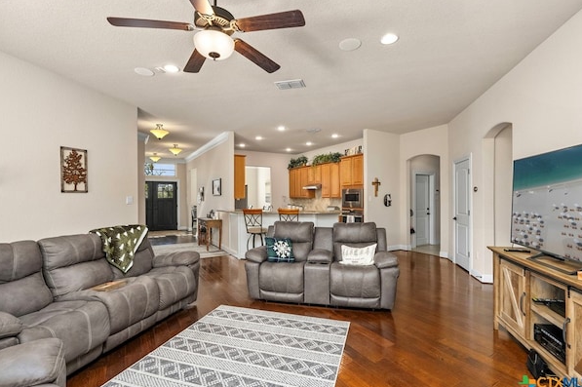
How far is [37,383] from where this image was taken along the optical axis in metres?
1.32

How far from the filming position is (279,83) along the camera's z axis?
3757 mm

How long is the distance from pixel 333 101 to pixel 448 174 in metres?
3.14

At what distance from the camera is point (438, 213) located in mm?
7908

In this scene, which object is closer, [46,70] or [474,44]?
[474,44]

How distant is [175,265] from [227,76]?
2.41 metres

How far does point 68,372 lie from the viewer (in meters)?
2.04

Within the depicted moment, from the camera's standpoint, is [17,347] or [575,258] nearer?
[17,347]

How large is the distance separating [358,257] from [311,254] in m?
0.60

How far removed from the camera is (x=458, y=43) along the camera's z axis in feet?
9.21

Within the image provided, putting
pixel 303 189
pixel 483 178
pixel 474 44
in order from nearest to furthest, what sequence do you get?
pixel 474 44 < pixel 483 178 < pixel 303 189

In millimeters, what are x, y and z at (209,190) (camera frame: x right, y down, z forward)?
(-2401, -85, 8271)

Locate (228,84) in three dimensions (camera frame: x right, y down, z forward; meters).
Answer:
(-0.84, -1.46, 3.79)

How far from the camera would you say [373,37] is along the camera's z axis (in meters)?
2.69

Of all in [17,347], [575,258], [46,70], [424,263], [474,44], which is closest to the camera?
[17,347]

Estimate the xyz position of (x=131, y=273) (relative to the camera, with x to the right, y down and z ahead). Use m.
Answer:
(-1.81, 0.91, 3.19)

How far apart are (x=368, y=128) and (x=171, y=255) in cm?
480

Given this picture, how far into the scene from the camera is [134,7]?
88.9 inches

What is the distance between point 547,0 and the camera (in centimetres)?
220

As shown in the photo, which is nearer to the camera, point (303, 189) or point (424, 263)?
point (424, 263)

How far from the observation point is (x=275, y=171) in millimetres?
9662

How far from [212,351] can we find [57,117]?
3388 millimetres

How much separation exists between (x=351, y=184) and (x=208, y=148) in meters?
4.25
